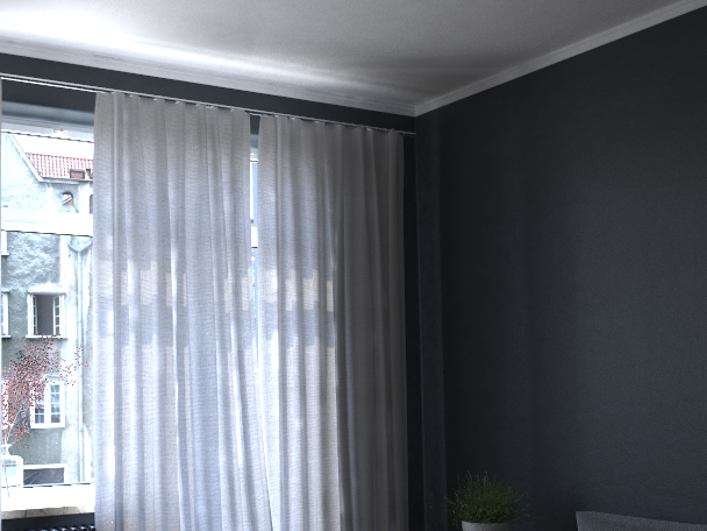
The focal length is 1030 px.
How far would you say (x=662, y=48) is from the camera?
4.79 m

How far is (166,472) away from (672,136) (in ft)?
8.95

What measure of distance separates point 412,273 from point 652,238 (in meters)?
1.63

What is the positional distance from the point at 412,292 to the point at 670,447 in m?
1.88

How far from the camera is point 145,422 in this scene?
15.5 ft

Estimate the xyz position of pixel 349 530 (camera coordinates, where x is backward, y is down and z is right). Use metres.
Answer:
(-5.32, 1.38, -0.02)

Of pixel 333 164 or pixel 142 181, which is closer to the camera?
pixel 142 181

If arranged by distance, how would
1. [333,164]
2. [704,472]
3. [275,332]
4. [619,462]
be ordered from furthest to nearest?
[333,164] → [275,332] → [619,462] → [704,472]

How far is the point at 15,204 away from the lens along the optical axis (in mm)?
4925

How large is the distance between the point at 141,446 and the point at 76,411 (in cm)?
48

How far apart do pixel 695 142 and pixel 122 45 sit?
8.59 feet

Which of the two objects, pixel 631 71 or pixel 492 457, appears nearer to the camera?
pixel 631 71

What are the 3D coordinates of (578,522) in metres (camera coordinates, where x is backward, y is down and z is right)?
(-4.56, 1.13, 0.98)

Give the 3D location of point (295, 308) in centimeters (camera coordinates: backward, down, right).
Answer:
(-534, 22, -30)

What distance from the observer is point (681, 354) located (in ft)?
15.0

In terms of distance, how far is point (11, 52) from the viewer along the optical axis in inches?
188

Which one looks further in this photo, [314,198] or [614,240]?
[314,198]

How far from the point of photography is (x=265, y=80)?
555 cm

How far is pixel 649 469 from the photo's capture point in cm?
467

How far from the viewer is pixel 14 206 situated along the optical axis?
4.92 m

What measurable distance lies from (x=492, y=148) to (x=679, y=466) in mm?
1957

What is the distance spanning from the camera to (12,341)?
4829mm

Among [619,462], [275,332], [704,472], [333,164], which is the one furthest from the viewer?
[333,164]
